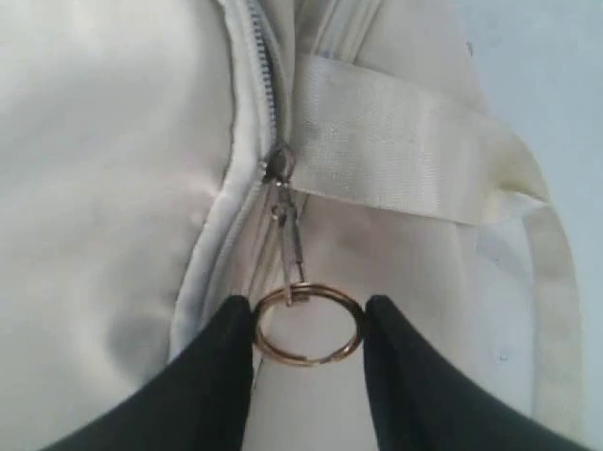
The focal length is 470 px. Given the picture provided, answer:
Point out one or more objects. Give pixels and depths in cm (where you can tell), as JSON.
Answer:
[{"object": "webbing handle", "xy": [398, 151], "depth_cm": 13.8}, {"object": "slider", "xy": [279, 168]}, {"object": "brass ring", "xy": [307, 360]}]

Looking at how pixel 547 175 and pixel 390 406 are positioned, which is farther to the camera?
pixel 547 175

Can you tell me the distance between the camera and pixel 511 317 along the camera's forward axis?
0.722ft

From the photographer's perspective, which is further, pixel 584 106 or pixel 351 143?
pixel 584 106

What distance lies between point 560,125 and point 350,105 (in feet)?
0.471

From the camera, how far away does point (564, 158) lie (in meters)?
0.222

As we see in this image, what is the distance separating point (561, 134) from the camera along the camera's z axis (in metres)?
0.223

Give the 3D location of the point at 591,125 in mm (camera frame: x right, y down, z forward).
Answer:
(136, -47, 221)

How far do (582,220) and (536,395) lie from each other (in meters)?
0.082

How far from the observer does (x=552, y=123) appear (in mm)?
224

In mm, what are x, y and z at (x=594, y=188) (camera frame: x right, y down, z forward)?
(135, -17, 219)

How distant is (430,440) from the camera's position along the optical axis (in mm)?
63

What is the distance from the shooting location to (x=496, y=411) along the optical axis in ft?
0.217

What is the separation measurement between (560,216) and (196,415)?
205 millimetres

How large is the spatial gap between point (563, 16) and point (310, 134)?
0.574 feet

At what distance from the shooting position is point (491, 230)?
0.733 feet

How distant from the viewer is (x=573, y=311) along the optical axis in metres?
0.215

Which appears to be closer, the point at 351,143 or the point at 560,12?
the point at 351,143
